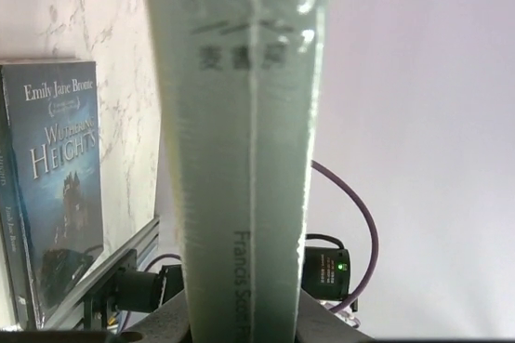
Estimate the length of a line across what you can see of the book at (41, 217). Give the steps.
Actual size ~ 21.9 cm
Endpoints: (34, 60), (47, 318)
Size in the image = sqrt((47 - 34)**2 + (318 - 60)**2) = 258 px
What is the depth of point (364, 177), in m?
0.818
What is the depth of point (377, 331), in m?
0.919
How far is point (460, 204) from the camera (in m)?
0.826
